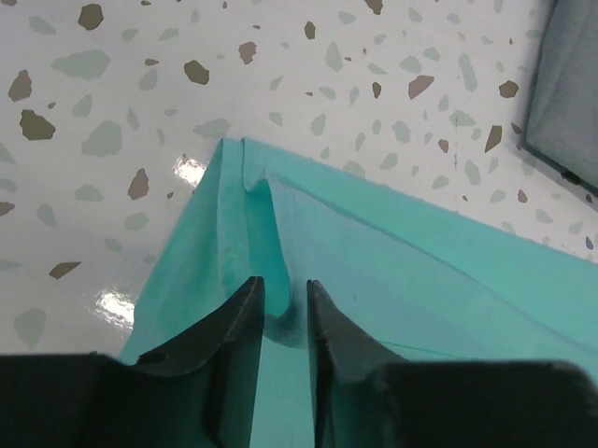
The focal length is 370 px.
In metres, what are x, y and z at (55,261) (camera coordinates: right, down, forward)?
(-0.155, 0.022, 0.224)

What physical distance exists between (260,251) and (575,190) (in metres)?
0.27

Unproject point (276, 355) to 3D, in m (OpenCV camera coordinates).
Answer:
(-0.019, 0.085, 0.241)

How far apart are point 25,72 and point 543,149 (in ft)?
1.19

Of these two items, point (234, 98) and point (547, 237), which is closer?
point (234, 98)

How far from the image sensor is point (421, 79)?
0.28 m

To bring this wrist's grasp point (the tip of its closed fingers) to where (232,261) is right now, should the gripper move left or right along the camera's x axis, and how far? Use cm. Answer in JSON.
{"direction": "left", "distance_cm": 3.9}

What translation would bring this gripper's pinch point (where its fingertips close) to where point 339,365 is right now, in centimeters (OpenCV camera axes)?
(1.4, 0.1, -8.3)

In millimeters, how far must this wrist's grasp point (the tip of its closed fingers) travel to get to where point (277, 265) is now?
97

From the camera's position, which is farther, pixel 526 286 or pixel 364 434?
pixel 526 286

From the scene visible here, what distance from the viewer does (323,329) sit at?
9.2 cm

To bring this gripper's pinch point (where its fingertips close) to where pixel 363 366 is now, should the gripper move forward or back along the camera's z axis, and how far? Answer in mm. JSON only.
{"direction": "back", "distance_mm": 81}

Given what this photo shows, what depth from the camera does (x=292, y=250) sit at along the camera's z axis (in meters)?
0.25

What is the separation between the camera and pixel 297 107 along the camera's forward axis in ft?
0.86

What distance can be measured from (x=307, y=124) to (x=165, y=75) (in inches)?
4.03

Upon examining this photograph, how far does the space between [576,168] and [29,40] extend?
15.50 inches

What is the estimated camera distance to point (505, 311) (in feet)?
0.90

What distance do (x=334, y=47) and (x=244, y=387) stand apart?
24.8 cm

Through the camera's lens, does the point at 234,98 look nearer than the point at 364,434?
No

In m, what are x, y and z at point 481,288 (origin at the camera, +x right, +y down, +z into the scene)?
(0.133, 0.047, 0.273)

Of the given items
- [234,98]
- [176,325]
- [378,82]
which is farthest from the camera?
[378,82]

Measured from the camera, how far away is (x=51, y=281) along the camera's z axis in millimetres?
223

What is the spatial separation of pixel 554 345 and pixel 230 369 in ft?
0.97

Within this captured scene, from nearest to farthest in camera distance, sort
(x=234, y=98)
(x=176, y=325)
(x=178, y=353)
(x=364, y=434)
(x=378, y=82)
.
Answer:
(x=364, y=434), (x=178, y=353), (x=176, y=325), (x=234, y=98), (x=378, y=82)

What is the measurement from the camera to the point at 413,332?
26.0cm

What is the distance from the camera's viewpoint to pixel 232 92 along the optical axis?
0.830 feet

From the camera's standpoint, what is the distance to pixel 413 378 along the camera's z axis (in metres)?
0.03
